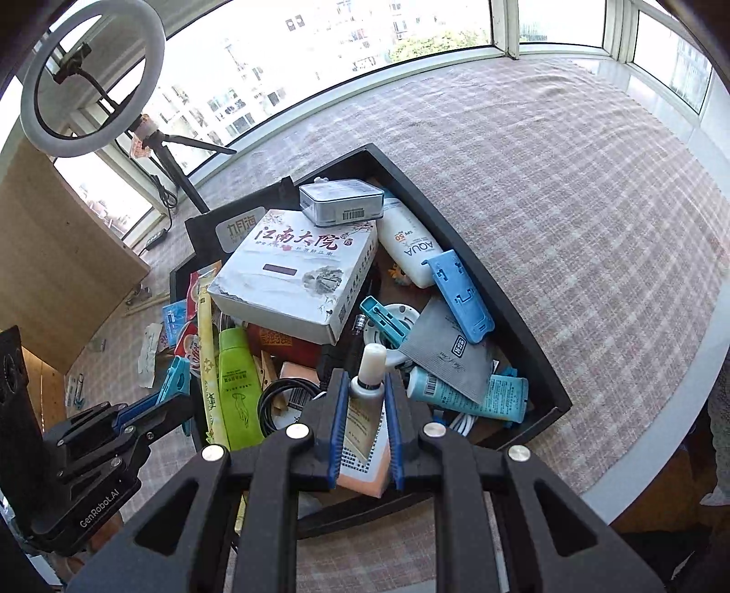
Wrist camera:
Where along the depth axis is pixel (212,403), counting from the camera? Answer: 200 millimeters.
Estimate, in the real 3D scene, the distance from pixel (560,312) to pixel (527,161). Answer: 213 millimeters.
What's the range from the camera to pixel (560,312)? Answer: 223 millimeters.
